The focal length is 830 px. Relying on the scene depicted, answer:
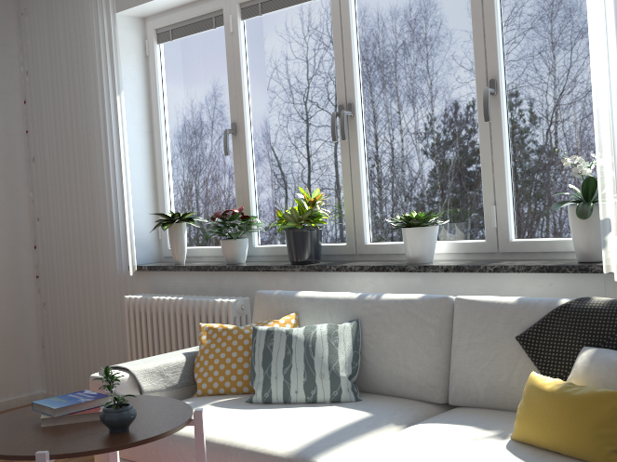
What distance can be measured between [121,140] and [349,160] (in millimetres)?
1465

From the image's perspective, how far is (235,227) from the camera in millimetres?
4385

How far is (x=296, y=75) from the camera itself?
4.32 metres

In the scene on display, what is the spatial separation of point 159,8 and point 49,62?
2.88 feet

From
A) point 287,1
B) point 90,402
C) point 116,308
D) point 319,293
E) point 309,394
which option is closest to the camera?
point 90,402

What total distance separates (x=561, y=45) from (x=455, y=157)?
66 centimetres

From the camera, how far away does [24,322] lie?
5.55 meters

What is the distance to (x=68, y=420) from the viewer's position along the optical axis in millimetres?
2237

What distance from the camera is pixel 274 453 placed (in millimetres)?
2699

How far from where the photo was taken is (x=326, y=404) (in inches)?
123

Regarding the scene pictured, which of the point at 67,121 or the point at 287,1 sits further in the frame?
the point at 67,121

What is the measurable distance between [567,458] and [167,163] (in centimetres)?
327

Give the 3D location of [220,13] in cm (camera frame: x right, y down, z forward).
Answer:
(-50, -123, 462)

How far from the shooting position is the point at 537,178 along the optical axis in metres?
3.52

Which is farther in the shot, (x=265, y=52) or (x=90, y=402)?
(x=265, y=52)

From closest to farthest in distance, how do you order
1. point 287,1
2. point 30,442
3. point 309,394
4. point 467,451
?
point 30,442, point 467,451, point 309,394, point 287,1

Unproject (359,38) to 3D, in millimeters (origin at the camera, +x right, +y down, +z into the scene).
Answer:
(250, -945, 4048)

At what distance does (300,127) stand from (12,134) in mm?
2304

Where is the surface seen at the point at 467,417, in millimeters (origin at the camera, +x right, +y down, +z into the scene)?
(542, 639, 2866)

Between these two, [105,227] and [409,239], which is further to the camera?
[105,227]

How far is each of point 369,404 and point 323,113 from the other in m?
1.68

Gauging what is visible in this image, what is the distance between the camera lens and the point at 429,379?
315cm

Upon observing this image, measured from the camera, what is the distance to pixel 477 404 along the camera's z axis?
3.02m
